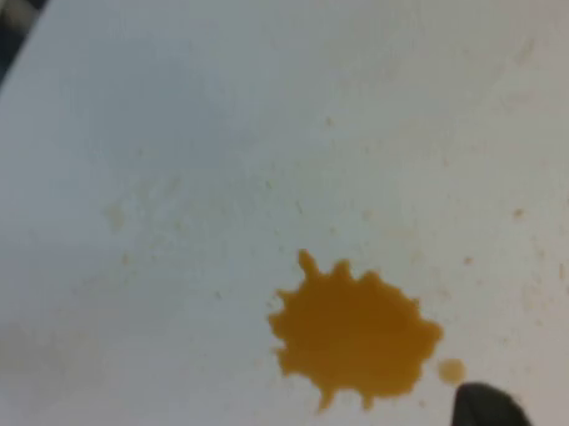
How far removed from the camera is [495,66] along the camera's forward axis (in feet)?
1.337

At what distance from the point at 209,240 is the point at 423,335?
144mm

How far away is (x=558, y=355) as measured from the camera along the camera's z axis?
0.346 meters

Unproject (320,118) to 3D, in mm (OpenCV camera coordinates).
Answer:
(21, -56, 448)

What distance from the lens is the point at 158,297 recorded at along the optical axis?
0.457 meters

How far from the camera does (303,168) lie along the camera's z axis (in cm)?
44.1

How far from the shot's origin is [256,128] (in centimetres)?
46.7

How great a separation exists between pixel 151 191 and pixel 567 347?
0.870 feet

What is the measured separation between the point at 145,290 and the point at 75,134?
14.6 cm

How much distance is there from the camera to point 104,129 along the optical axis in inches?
20.76

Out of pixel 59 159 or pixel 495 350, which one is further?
pixel 59 159

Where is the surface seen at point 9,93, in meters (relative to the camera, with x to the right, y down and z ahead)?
(-0.220, -0.096, 0.598)

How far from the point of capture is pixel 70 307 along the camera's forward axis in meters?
0.486

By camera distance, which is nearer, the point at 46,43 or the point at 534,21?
the point at 534,21

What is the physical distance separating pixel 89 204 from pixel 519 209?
0.280 m

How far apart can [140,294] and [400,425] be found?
182mm

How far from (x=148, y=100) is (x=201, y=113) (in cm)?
5.0

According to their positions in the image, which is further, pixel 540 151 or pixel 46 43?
pixel 46 43

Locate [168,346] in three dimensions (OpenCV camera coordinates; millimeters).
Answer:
(-69, 79, 442)

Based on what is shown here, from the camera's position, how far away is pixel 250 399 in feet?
1.335

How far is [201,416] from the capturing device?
1.368 ft
